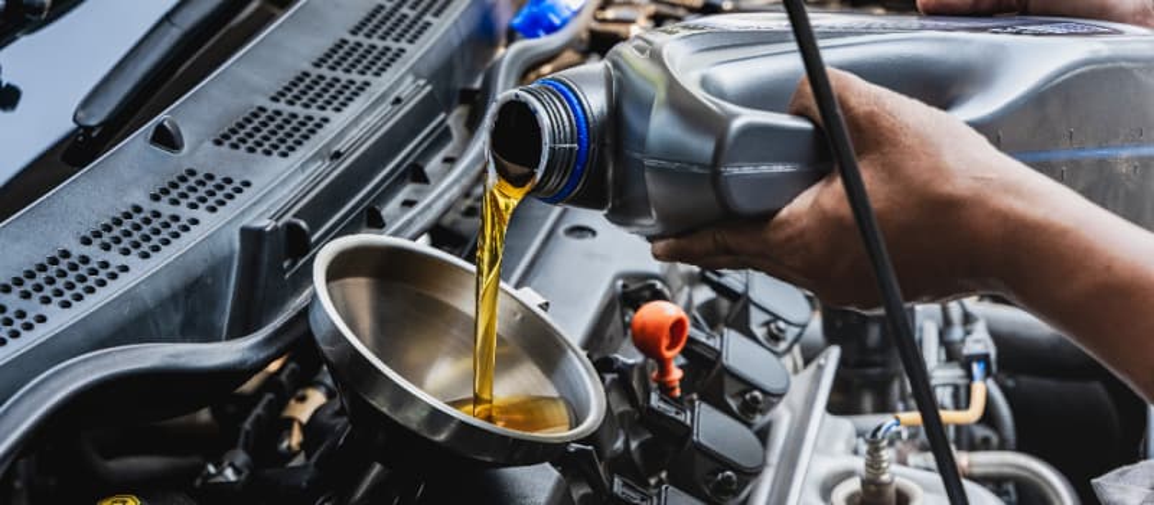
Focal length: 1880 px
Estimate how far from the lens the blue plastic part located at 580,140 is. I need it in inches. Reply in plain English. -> The distance from the camera to the blue plastic part located at 580,140 comes out to 28.5 inches.
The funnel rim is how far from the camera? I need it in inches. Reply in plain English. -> From the viewpoint of this photo, the funnel rim is 27.8 inches away.
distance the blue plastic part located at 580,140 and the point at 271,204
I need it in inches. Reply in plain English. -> The distance separating the blue plastic part located at 580,140 and the point at 271,204 is roughly 7.6 inches.
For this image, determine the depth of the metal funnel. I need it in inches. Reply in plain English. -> Measured from the camera, the metal funnel is 31.8 inches away.
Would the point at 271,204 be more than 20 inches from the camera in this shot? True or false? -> True.
